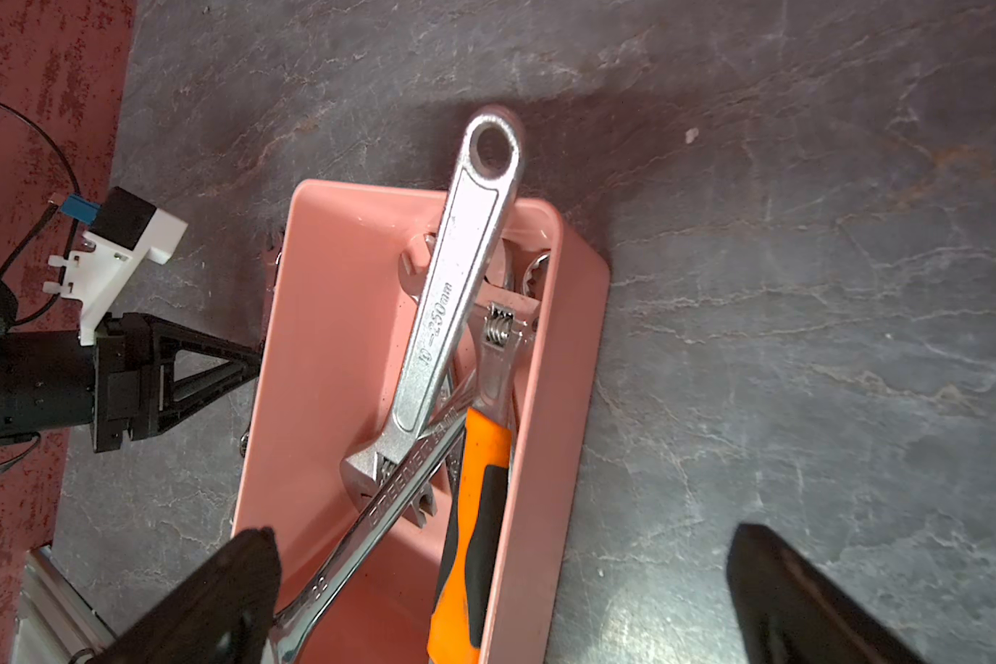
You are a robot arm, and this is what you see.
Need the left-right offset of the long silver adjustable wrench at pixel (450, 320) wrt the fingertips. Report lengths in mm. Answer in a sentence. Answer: Taken left-right from the claw, the long silver adjustable wrench at pixel (450, 320) is located 22 mm left.
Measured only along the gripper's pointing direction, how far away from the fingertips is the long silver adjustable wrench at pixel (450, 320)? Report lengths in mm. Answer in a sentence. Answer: The forward distance from the fingertips along the approach axis to the long silver adjustable wrench at pixel (450, 320) is 123 mm.
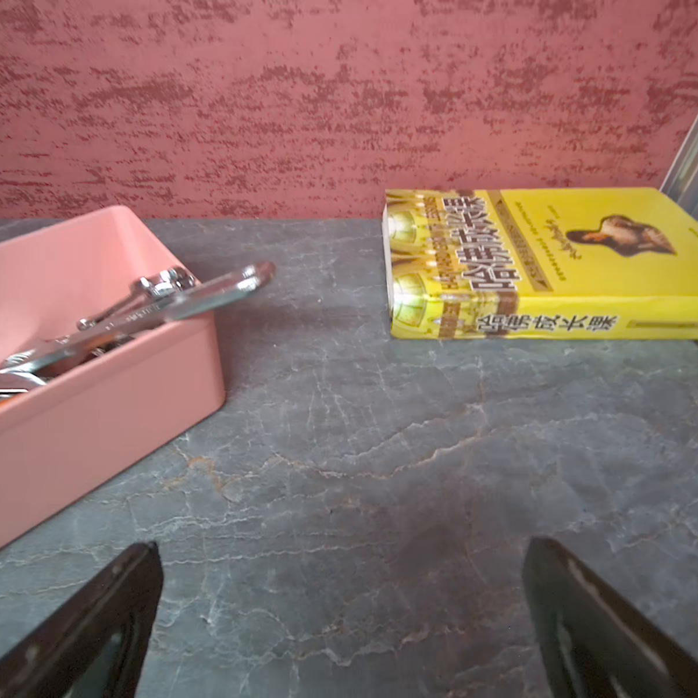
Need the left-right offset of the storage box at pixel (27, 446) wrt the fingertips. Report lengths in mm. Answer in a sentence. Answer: Taken left-right from the claw, the storage box at pixel (27, 446) is located 148 mm left.
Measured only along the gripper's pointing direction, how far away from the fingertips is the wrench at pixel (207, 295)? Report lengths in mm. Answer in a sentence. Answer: The forward distance from the fingertips along the approach axis to the wrench at pixel (207, 295) is 119 mm.
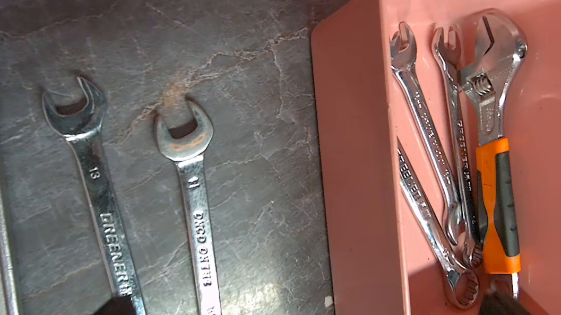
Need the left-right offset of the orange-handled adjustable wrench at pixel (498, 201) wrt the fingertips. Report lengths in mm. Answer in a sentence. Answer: Taken left-right from the claw, the orange-handled adjustable wrench at pixel (498, 201) is located 142 mm right.
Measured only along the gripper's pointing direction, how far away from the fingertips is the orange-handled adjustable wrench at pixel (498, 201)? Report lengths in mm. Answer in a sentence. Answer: The forward distance from the fingertips along the approach axis to the orange-handled adjustable wrench at pixel (498, 201) is 146 mm.
